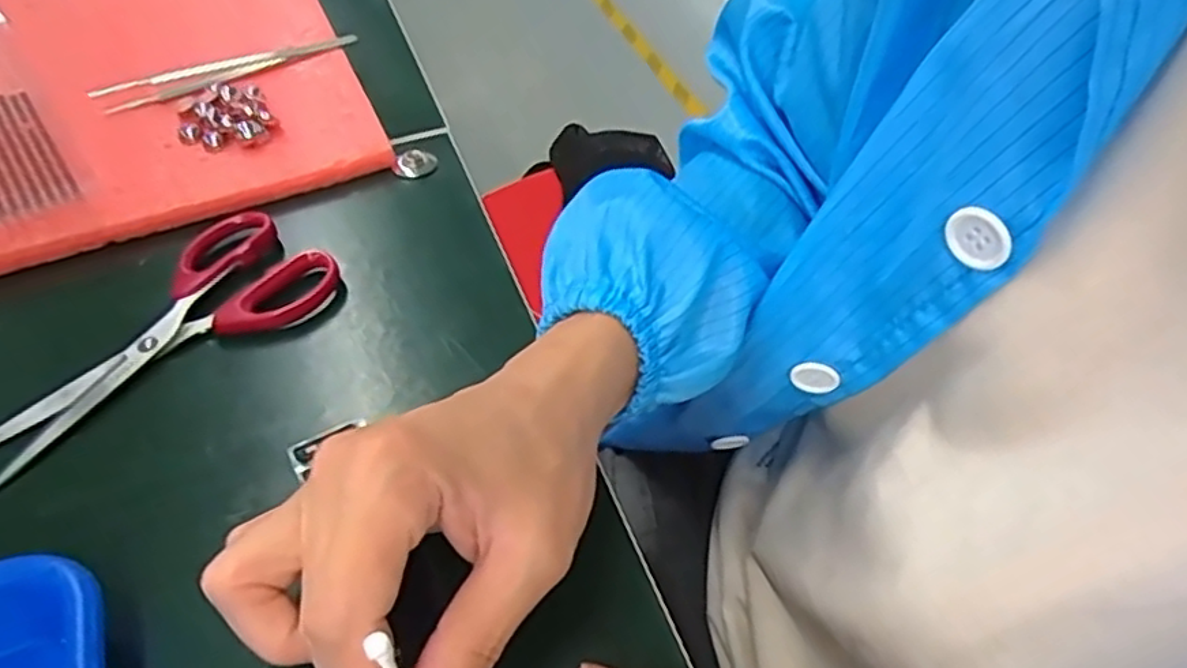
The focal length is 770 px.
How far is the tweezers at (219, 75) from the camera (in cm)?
46.7
